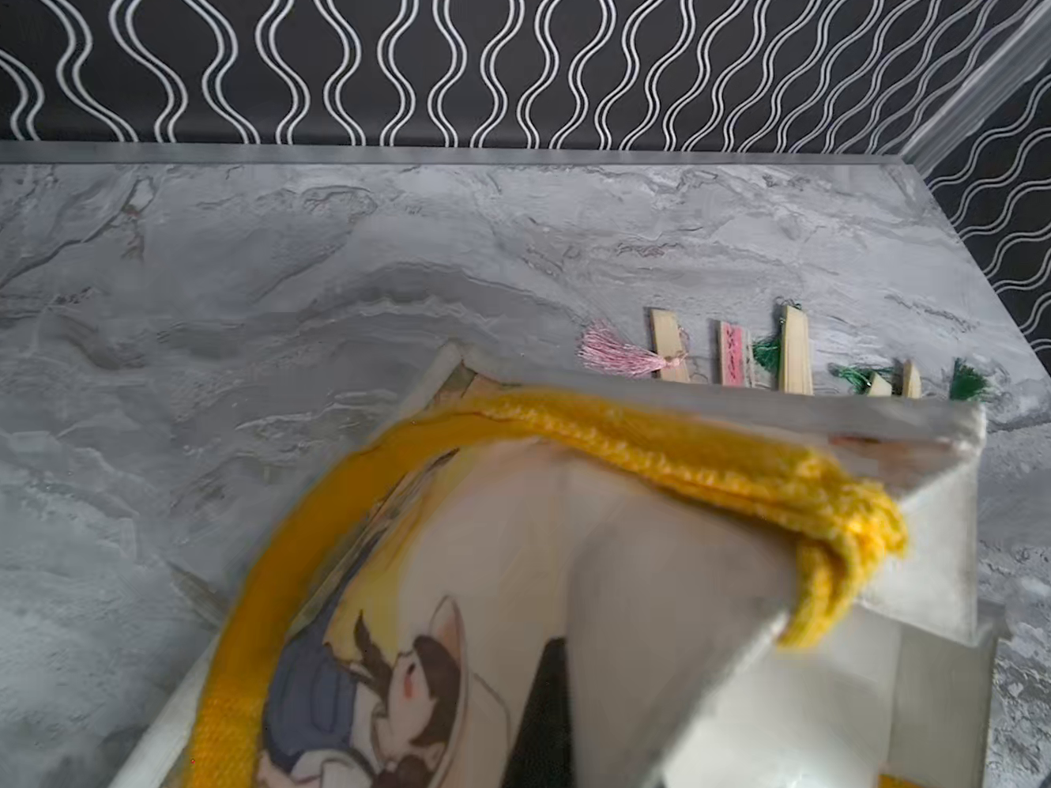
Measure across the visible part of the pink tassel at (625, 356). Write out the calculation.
Actual size ≈ 6.7 cm
Endpoints: (581, 339), (658, 370)
Size in pixels = sqrt((658 - 581)^2 + (370 - 339)^2) = 83 px
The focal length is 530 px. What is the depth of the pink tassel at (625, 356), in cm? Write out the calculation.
Distance from the camera = focal length * actual size / size in pixels = 530 * 6.7 / 83 = 42.8 cm
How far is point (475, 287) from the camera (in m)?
0.417
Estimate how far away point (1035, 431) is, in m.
0.552
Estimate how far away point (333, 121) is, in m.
0.441
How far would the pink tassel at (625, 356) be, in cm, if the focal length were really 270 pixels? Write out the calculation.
Distance from the camera = focal length * actual size / size in pixels = 270 * 6.7 / 83 = 21.8 cm
